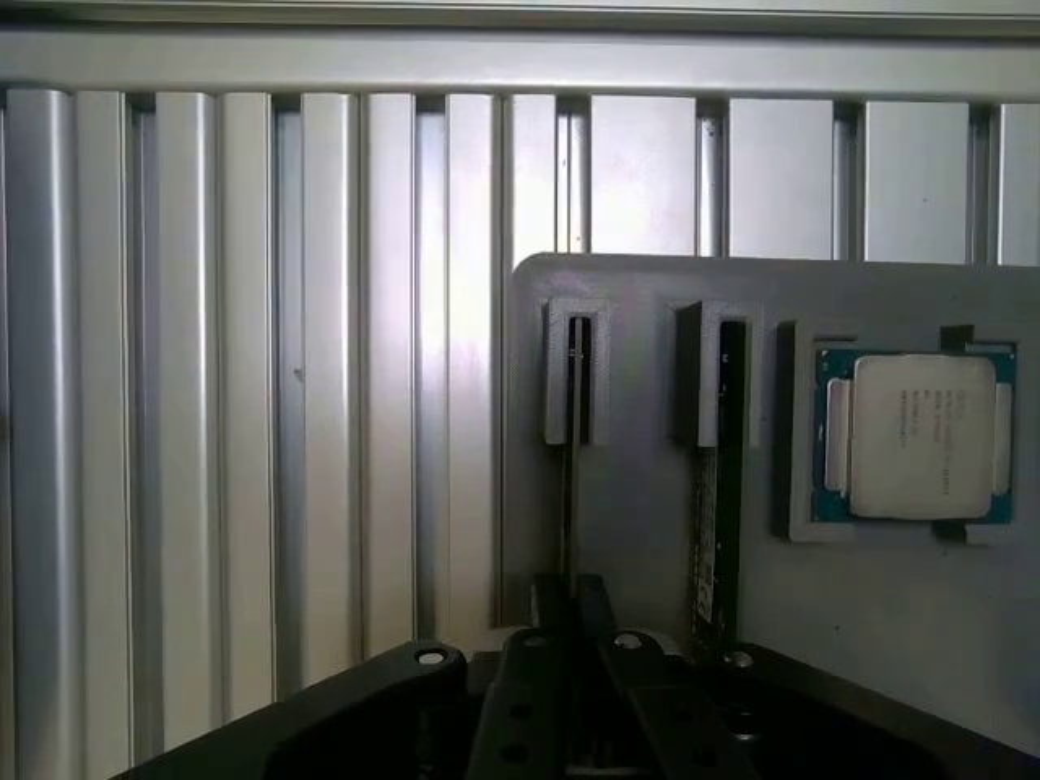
Q1. Ignore everything else; how wide is the processor chip, in cm?
A1. 5.1

Q2. Between the ram seen at (x=567, y=473) and the grey holder block seen at (x=652, y=522), what's the distance, in cm?
A2. 2.9

